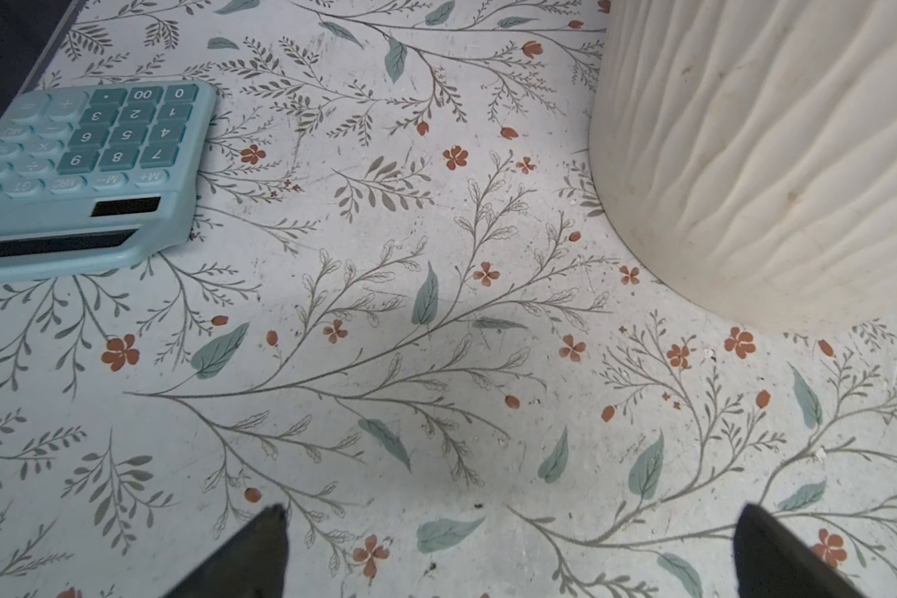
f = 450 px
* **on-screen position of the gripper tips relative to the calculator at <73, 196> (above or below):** below
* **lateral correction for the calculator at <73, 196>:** left
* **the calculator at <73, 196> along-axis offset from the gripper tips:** 17.6 centimeters
